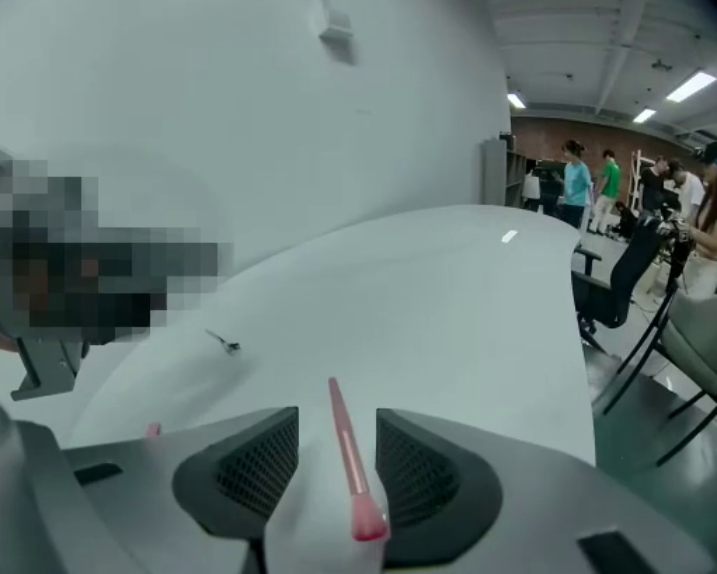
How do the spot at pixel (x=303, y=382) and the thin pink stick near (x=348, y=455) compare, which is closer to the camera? The thin pink stick near (x=348, y=455)
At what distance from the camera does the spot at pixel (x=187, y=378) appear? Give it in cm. 18.2 cm
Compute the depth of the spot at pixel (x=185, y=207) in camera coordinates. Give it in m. 0.326 m
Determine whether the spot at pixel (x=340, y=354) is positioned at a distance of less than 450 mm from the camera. Yes
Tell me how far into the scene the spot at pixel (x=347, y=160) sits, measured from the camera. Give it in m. 0.541 m
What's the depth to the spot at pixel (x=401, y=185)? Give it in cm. 71.2 cm
